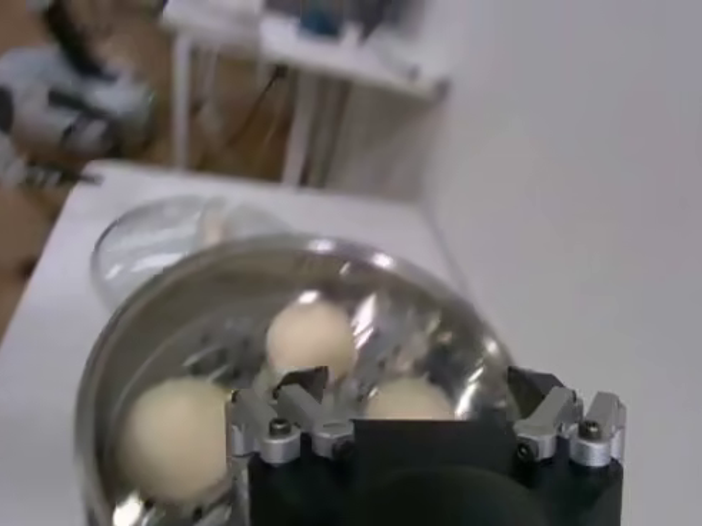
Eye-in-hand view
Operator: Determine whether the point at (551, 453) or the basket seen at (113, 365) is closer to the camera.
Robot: The point at (551, 453).
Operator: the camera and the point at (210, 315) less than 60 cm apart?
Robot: Yes.
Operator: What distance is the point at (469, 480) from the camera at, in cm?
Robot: Approximately 13.0 cm.
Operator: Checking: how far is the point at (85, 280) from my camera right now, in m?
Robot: Approximately 0.608 m.
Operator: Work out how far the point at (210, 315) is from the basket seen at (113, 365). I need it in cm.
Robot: Approximately 10.1 cm.
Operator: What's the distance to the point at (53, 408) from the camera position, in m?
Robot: Approximately 0.484 m.
